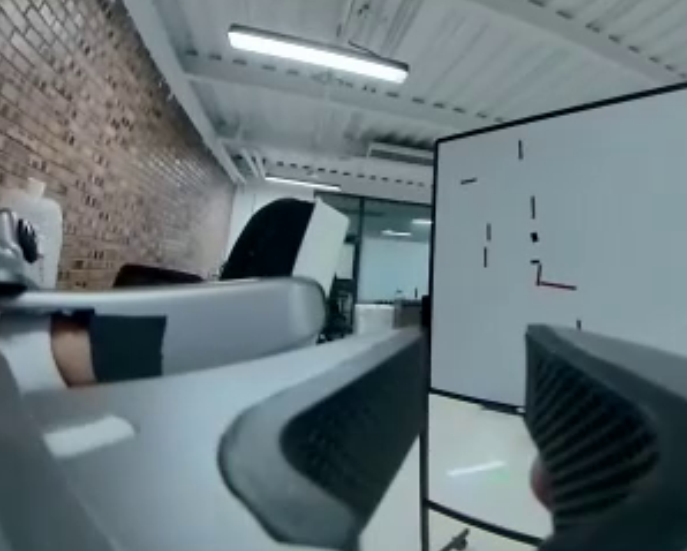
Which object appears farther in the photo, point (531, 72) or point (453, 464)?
point (453, 464)

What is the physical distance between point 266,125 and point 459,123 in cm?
249.7

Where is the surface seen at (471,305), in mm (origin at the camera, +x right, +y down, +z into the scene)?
(391, 109, 1083)

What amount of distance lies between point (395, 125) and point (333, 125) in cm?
79.2

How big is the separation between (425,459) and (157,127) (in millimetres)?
3111

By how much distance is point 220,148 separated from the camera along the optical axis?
14.678 feet

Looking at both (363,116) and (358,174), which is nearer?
(363,116)

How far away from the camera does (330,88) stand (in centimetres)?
299.5

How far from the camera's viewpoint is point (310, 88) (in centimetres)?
318.4

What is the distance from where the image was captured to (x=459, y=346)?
1119 millimetres

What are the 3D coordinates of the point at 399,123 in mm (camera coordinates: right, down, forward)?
(584, -1733, 3769)

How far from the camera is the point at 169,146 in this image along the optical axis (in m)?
3.232

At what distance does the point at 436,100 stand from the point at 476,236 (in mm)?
2759

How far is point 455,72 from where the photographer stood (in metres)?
2.615

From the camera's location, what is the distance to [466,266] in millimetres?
1099

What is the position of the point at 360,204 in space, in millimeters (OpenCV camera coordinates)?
(214, -964, 4851)

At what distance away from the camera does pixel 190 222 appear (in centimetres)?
423.2

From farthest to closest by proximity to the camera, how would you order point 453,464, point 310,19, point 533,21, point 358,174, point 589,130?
point 358,174 > point 453,464 > point 310,19 > point 533,21 > point 589,130

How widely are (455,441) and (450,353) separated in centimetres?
228.4

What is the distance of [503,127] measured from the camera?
38.57 inches

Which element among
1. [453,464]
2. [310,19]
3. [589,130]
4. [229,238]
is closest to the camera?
[589,130]

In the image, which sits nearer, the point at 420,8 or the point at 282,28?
the point at 420,8

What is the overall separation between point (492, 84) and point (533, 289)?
265.4 centimetres
